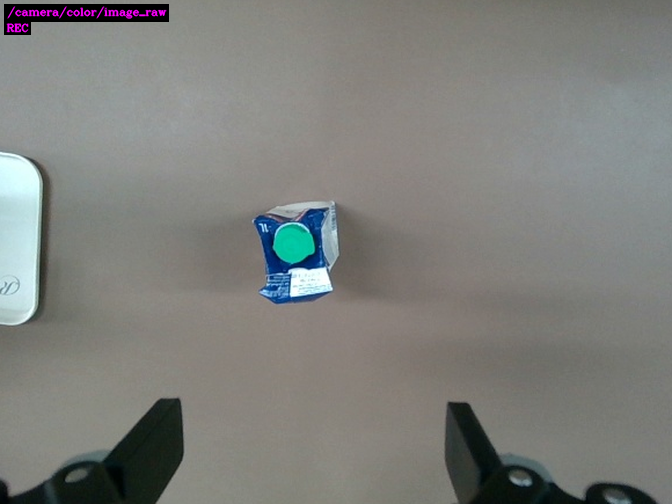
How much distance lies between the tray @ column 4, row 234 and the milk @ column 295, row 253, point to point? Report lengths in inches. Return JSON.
{"result_in": 17.4}

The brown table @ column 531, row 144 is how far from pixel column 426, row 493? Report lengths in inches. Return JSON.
{"result_in": 19.4}

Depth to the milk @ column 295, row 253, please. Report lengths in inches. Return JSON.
{"result_in": 14.7}

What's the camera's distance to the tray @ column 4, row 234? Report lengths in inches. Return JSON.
{"result_in": 22.8}

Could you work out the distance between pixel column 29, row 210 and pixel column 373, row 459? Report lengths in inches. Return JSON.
{"result_in": 21.9}

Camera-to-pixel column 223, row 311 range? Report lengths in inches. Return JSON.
{"result_in": 23.2}

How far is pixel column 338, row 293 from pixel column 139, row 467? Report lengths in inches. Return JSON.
{"result_in": 18.3}

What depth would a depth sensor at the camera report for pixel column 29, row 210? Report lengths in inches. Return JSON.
{"result_in": 22.5}

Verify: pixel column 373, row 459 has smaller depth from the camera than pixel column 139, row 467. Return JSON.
{"result": false}

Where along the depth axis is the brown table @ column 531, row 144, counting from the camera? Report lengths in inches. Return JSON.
{"result_in": 21.4}

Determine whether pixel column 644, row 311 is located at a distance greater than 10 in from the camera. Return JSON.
{"result": true}

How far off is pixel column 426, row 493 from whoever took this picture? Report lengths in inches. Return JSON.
{"result_in": 24.5}

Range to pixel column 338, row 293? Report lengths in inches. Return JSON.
{"result_in": 22.9}

